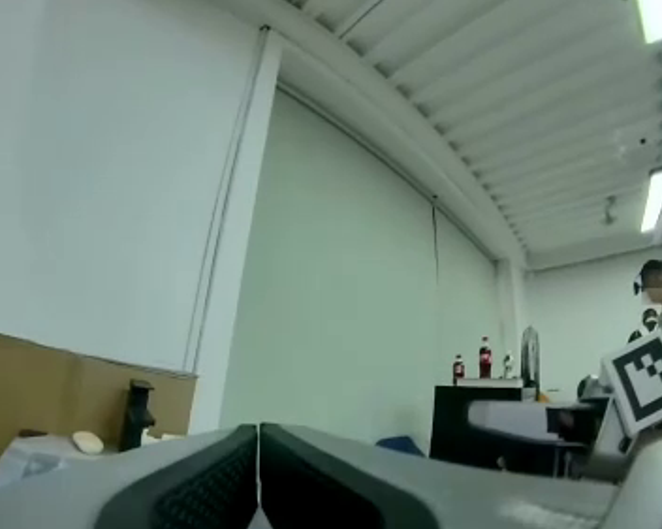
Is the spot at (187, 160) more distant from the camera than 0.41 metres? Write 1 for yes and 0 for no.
1

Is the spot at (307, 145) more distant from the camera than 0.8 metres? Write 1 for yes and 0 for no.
1

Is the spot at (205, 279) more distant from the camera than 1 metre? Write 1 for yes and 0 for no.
0

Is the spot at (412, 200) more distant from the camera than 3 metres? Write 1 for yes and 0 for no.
0

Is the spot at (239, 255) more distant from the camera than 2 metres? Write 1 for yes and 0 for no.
0

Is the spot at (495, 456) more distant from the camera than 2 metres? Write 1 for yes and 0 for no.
0

